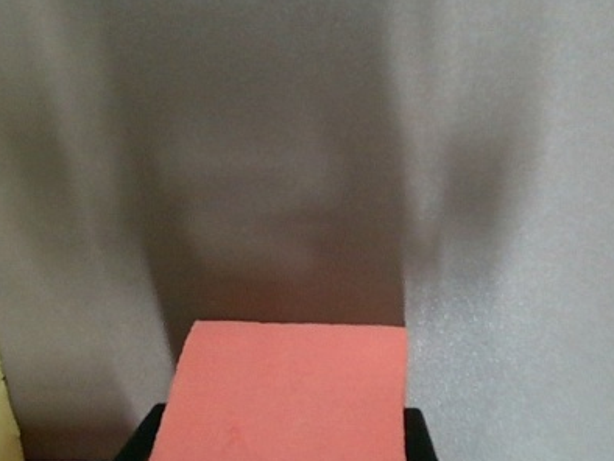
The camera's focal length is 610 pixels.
The estimated depth of the orange block at (282, 447) from the camera is 13.1 cm.
From the lens, the point at (58, 97) is about 15.6 cm away.
Depth comparison of the point at (42, 385) and the point at (568, 2): the farther is the point at (42, 385).
Seen from the camera, of the point at (477, 10) and the point at (295, 239) the further one is the point at (295, 239).
The point at (404, 70) sits 14.4 cm from the camera.
